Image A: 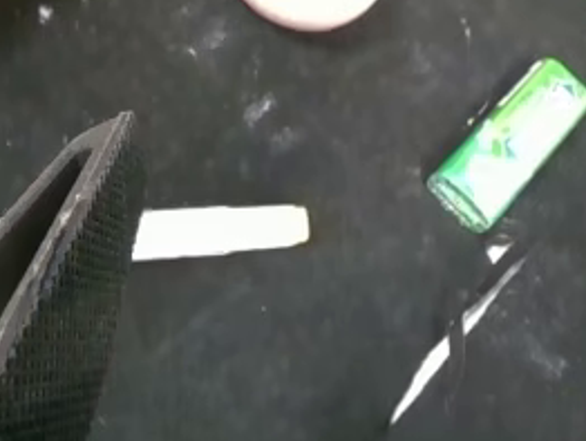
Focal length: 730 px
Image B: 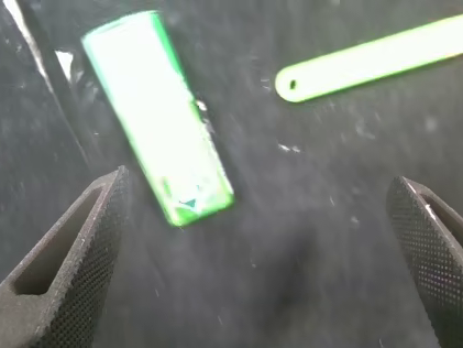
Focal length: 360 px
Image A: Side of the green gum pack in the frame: right.
